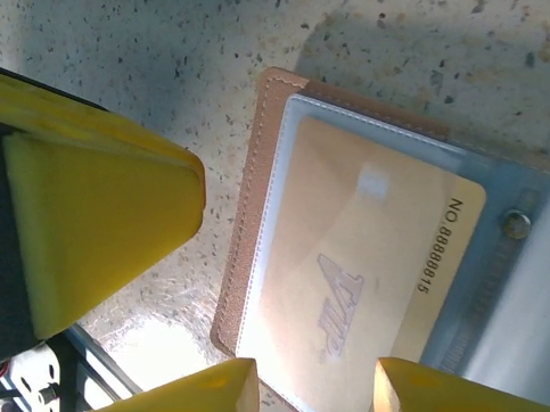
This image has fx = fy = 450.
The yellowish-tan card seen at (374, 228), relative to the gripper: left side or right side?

Right!

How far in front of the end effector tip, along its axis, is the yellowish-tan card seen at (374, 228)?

Estimated 1.3 inches.

